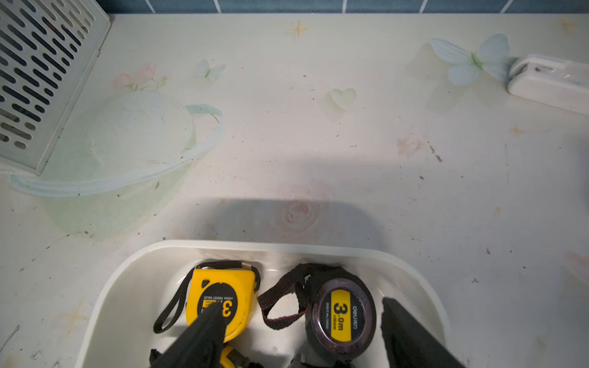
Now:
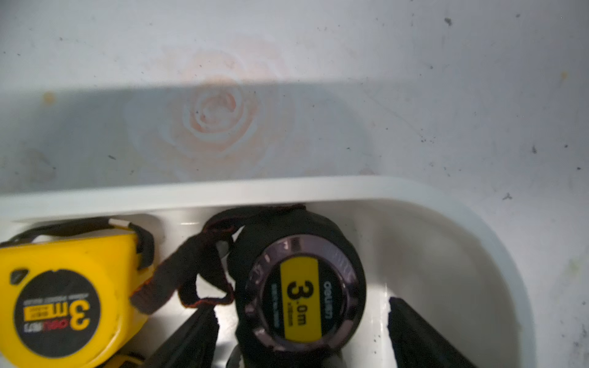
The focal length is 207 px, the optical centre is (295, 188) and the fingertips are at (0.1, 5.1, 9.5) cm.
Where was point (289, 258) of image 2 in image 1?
[336, 289]
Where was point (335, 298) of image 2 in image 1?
[359, 317]
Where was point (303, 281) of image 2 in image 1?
[342, 303]
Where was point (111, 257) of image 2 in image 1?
[246, 280]
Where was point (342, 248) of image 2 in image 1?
[363, 289]
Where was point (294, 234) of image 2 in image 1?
[339, 277]
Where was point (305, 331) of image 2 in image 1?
[342, 334]
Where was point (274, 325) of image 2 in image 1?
[326, 327]
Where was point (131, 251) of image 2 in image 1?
[253, 279]
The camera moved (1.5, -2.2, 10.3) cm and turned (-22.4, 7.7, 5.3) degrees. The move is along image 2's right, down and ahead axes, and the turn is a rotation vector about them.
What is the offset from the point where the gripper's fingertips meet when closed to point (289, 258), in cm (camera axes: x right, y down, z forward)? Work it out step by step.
Same point in image 1: (336, 289)
Lens distortion: small, but non-square pixels can throw off triangulation
Depth: about 8.1 cm
Right of the camera: about -0.2 cm
Down from the camera: about 2.5 cm
From the fingertips = (right, down, depth) - fingertips = (-0.2, 2.5, 8.1) - (0.1, 5.1, 9.5) = (-0.3, -2.6, -1.4) cm
Between the fingers? no
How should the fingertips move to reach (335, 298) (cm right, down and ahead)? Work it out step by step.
Same point in image 1: (359, 317)
Lens distortion: small, but non-square pixels can throw off triangulation
Depth: about 8.4 cm
Right of the camera: about 1.6 cm
Down from the camera: about 4.2 cm
From the fingertips = (right, down, depth) - fingertips = (1.6, 4.2, 8.4) - (0.1, 5.1, 9.5) = (1.5, -0.9, -1.1) cm
Between the fingers? maybe
